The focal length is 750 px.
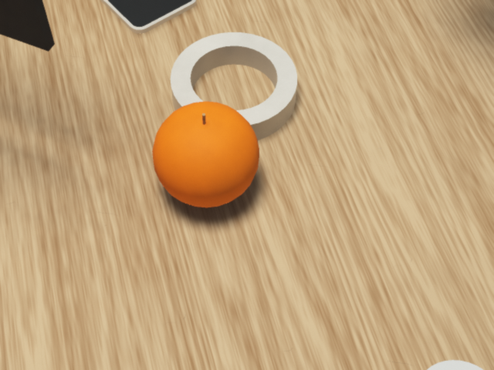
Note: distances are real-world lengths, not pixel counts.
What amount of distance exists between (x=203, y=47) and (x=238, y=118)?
130 millimetres

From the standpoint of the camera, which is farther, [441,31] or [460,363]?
[441,31]

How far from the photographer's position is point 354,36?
0.714 meters

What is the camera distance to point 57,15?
727 mm

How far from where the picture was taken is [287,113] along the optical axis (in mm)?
646

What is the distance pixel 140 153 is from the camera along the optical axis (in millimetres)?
633

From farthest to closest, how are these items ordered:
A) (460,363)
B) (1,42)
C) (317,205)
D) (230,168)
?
(1,42) > (317,205) > (230,168) > (460,363)

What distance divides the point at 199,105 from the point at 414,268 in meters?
0.207

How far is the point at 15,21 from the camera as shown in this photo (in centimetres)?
50.7

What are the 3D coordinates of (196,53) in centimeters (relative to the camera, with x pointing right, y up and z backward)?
(-4.5, 11.7, -66.7)

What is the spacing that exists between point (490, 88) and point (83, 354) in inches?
16.65

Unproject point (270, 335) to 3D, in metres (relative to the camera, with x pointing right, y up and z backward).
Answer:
(0.017, -0.109, -0.541)

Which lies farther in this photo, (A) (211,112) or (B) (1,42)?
(B) (1,42)

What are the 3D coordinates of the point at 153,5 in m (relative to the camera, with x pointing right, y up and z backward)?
(-0.090, 0.175, -0.725)

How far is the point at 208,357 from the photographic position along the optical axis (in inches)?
20.91

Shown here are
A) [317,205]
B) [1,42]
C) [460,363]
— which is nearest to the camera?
[460,363]

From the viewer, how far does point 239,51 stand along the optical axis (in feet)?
2.224

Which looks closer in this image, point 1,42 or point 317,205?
point 317,205

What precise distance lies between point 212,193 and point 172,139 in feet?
0.164

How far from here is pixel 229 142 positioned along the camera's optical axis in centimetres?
55.0

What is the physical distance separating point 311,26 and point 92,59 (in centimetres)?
21.1

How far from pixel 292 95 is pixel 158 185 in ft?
0.454

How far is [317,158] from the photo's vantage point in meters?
0.632
